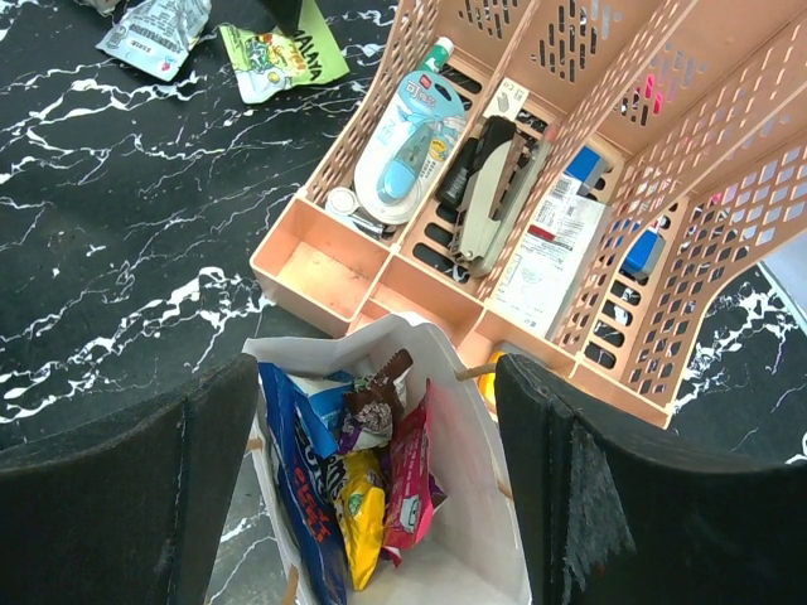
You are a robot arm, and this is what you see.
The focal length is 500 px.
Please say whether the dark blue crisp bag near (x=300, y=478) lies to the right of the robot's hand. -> nope
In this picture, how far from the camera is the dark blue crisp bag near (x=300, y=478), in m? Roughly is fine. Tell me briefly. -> The camera sees the dark blue crisp bag near (x=300, y=478) at a depth of 0.26 meters.
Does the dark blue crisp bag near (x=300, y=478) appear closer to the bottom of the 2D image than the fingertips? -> Yep.
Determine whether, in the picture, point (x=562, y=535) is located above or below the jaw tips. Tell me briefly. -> In the picture, point (x=562, y=535) is below the jaw tips.
